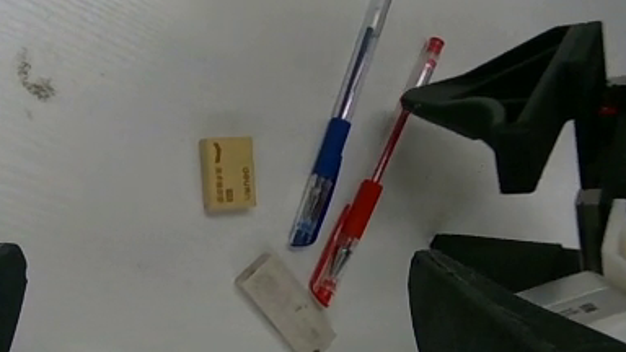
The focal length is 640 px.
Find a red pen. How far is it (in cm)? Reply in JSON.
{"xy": [352, 220], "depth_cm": 31.0}
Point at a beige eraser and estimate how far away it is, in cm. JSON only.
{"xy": [227, 158], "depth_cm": 28.1}
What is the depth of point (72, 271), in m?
0.271
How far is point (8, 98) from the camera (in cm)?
26.1
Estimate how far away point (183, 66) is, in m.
0.285
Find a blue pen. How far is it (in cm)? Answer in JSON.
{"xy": [328, 160], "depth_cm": 30.3}
